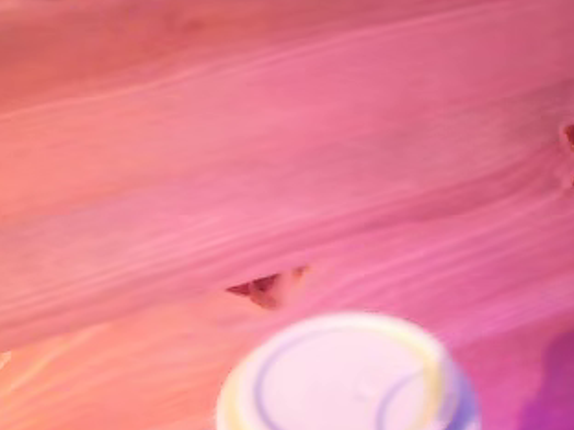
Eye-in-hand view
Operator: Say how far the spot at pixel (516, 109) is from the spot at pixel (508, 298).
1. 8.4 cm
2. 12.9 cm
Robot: 1
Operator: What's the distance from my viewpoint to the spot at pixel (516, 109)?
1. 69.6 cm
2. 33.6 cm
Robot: 2
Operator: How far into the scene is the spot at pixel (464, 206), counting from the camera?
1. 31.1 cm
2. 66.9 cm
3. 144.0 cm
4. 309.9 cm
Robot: 1
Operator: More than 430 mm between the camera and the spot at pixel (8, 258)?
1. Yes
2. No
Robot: 2
